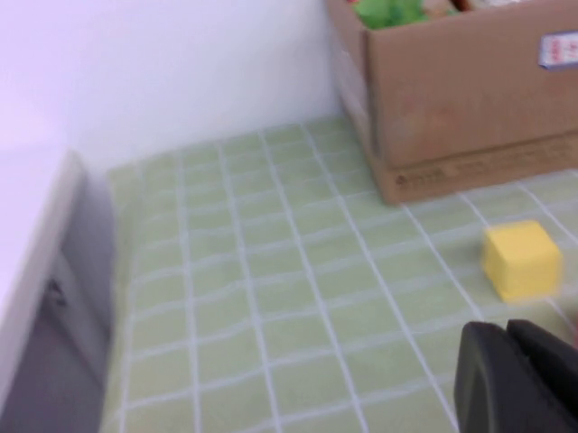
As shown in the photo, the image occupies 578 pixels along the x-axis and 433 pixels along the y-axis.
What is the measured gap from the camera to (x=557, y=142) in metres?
0.441

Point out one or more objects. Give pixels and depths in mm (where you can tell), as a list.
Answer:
- yellow cube [523, 260]: 344 mm
- grey ledge [45, 299]

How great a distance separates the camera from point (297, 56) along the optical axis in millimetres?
581

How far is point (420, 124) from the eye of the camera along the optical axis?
0.414 meters

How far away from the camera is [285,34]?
568mm

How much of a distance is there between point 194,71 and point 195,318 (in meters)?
0.295

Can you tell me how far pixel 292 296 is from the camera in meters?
0.397

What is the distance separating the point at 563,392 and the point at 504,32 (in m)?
0.352

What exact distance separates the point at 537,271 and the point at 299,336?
0.158 metres

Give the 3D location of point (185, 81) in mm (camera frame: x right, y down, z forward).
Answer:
(-106, -152, 583)

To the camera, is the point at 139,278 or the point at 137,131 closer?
the point at 139,278

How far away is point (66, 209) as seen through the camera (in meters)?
0.563

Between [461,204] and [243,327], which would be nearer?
[243,327]

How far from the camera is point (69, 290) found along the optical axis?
0.638 metres

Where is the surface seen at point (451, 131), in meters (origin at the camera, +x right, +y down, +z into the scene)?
(0.127, -0.071, 0.421)

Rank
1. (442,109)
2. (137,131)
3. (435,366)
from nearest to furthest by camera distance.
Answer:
(435,366) < (442,109) < (137,131)

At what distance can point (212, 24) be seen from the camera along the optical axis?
55.5cm

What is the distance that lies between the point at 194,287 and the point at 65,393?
0.484m
